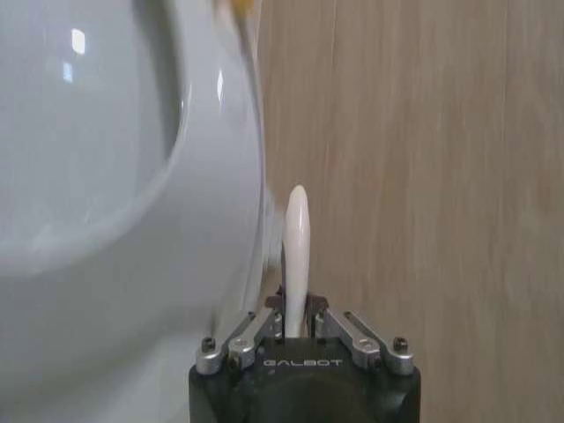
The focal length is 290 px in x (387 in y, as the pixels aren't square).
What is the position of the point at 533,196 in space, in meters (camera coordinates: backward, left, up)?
(-0.361, -0.321, 0.023)

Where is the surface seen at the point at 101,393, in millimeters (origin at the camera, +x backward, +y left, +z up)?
(-219, 138, -100)

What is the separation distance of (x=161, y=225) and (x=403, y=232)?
1.237 ft

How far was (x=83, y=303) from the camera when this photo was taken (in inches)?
7.61

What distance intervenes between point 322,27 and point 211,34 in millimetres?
422

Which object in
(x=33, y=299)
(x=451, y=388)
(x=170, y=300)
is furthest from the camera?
(x=451, y=388)

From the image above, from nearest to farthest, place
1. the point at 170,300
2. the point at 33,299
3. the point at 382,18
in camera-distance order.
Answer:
the point at 33,299
the point at 170,300
the point at 382,18

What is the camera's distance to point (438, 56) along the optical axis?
45.9 centimetres

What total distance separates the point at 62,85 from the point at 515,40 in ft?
1.770

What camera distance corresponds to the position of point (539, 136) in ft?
1.194

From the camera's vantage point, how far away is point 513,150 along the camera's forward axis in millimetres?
380

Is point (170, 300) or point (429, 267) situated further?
point (429, 267)

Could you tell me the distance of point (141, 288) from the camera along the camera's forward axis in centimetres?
22.0

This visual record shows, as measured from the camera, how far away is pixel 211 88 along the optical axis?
262 mm

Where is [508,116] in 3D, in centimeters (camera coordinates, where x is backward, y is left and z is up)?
(-38.8, -31.1, 10.6)

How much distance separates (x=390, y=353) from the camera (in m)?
0.128

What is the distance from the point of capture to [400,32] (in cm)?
50.7

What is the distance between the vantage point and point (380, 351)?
13.6 cm

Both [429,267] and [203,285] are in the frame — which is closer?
[203,285]

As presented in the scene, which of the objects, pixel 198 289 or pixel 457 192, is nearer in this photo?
pixel 198 289

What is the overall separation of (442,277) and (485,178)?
0.120 meters

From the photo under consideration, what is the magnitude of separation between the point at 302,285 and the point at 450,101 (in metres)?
0.382

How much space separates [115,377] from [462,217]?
44.2cm
